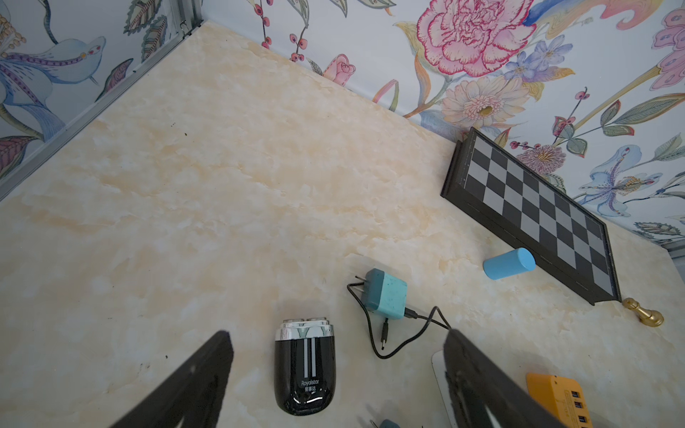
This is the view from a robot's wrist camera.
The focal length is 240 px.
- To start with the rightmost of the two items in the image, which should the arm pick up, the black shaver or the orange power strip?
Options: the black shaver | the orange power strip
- the orange power strip
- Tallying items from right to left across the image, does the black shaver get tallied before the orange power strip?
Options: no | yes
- no
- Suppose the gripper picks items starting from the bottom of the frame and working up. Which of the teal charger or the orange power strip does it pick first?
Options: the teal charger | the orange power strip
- the orange power strip
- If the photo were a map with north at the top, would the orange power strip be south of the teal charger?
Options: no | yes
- yes
